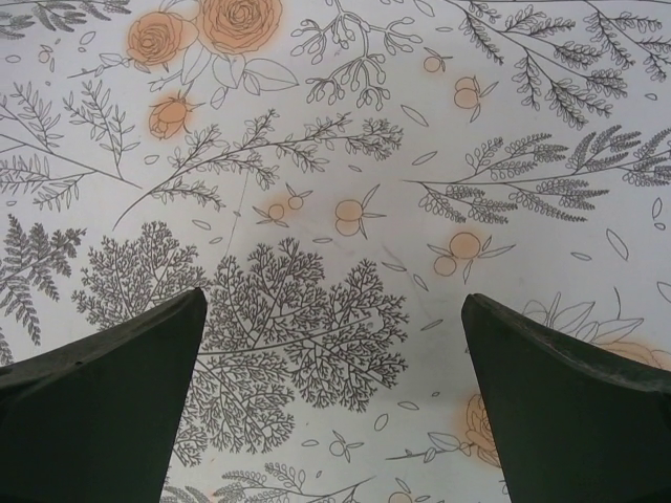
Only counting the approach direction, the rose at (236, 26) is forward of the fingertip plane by 113 mm.
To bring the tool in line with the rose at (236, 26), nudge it left.
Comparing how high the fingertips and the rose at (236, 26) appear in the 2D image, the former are lower.
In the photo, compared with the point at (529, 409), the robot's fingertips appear higher.
